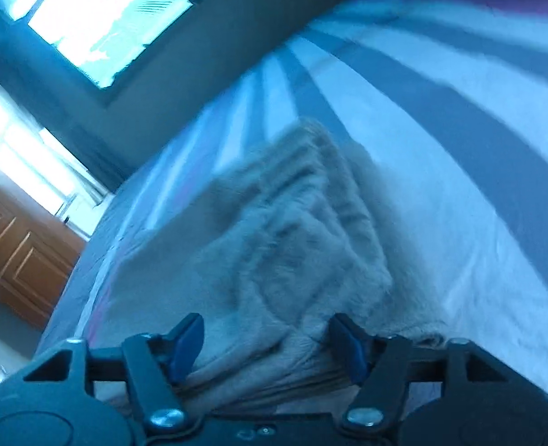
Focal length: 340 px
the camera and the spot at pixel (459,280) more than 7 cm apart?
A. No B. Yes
B. Yes
